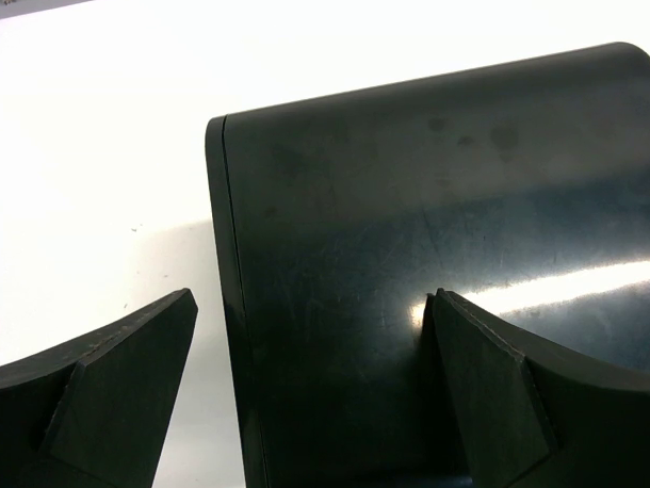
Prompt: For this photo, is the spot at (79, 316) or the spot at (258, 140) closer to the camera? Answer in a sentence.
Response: For the spot at (79, 316) versus the spot at (258, 140), closer to the camera is the spot at (258, 140).

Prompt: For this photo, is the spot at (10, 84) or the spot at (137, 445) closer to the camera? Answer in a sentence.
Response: For the spot at (10, 84) versus the spot at (137, 445), closer to the camera is the spot at (137, 445).

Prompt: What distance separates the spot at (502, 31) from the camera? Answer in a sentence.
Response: The spot at (502, 31) has a depth from the camera of 15 in.

